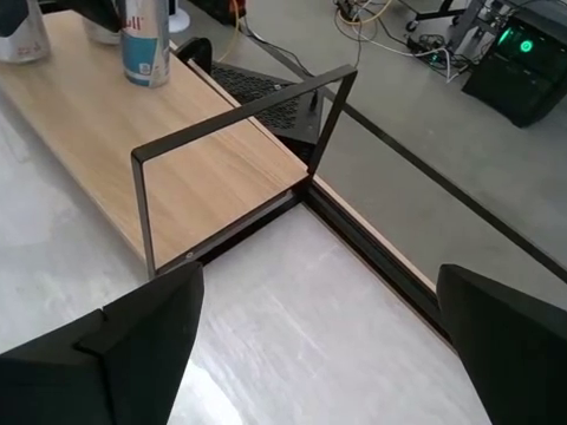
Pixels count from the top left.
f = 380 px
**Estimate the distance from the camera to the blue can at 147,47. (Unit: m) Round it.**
0.4

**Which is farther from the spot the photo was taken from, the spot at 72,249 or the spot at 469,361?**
spot at 72,249

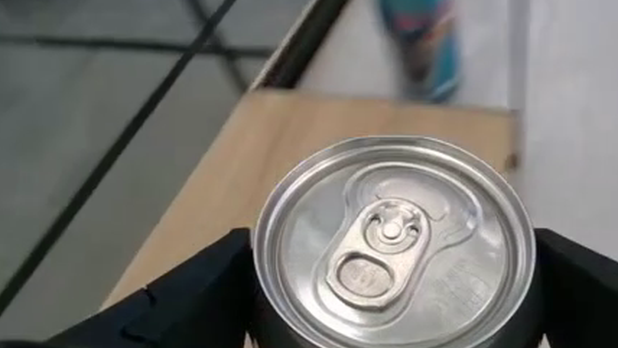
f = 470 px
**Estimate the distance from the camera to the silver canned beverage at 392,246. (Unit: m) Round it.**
0.1

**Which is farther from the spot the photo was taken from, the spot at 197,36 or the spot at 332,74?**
spot at 197,36

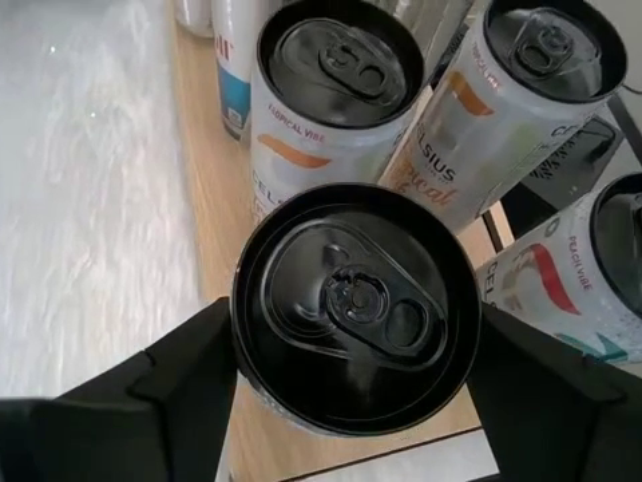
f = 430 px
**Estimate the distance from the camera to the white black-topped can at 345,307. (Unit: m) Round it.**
0.1

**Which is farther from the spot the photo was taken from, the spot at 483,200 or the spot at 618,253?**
spot at 483,200

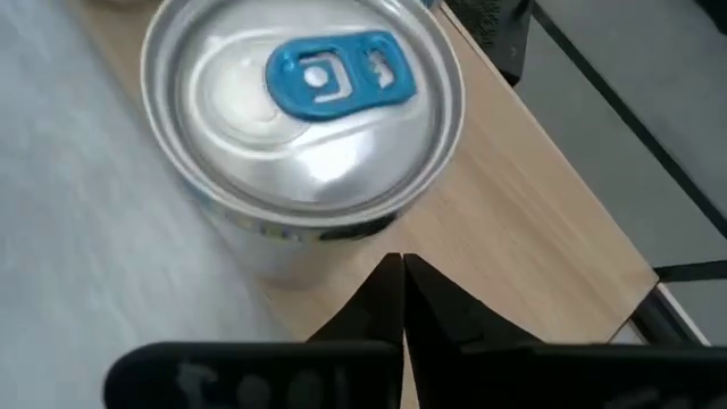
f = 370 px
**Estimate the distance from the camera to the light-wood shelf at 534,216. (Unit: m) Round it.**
0.2

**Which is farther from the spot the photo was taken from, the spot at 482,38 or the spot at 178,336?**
spot at 482,38

